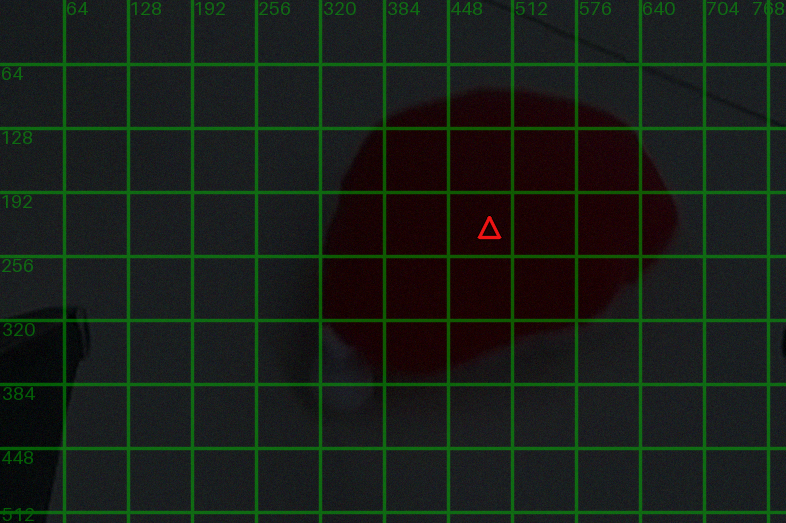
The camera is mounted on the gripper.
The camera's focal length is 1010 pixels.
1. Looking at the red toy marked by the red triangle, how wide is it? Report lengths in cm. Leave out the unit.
4.9
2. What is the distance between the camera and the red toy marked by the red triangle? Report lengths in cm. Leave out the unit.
17.4
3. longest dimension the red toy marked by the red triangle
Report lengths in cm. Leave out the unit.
6.9
